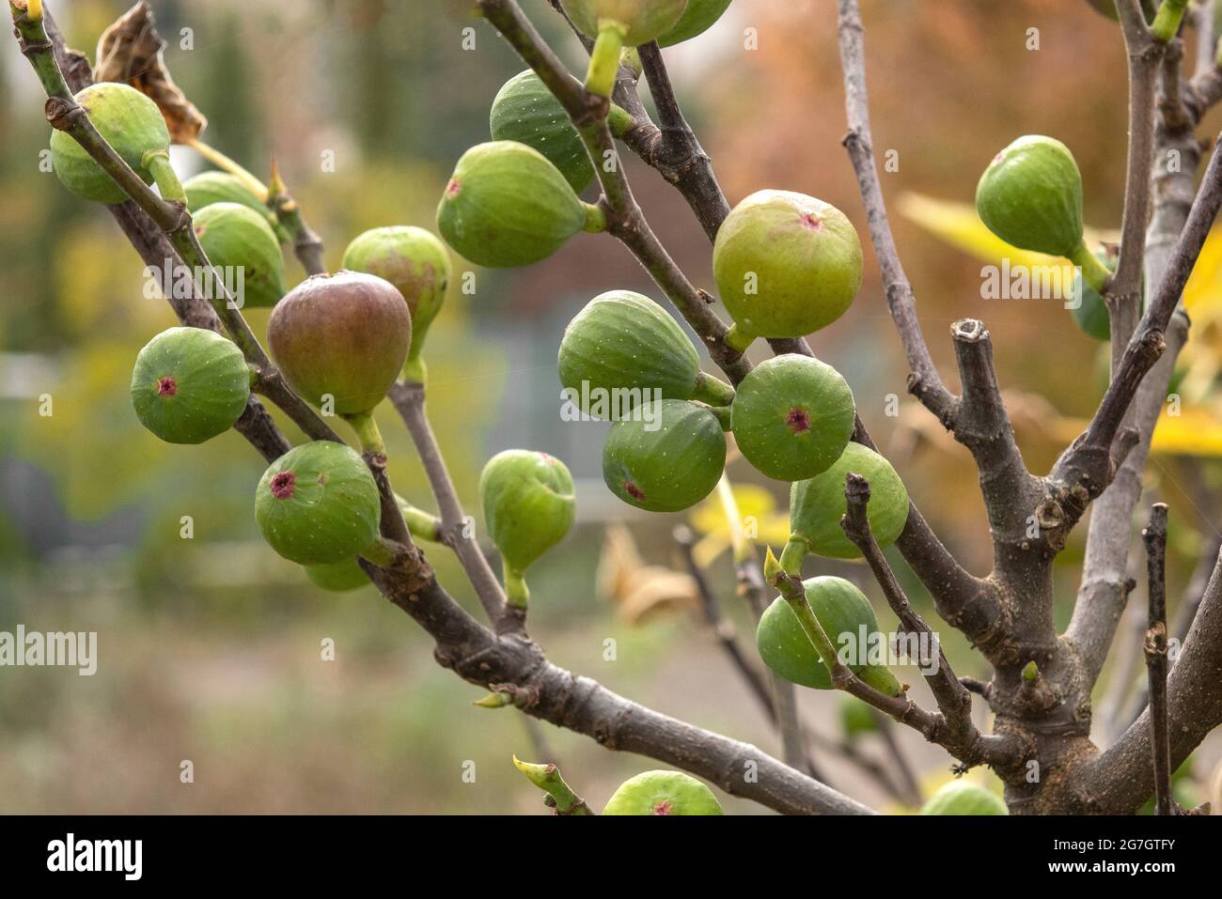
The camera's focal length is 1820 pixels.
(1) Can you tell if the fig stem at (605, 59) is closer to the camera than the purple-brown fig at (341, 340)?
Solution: yes
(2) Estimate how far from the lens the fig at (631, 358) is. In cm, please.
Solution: 51.5 cm
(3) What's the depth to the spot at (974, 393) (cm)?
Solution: 55.0 cm
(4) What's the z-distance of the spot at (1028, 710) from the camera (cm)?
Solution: 56.4 cm
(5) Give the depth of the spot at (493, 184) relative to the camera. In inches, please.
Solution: 19.3 in
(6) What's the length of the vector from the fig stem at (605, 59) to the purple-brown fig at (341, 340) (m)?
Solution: 0.125 m
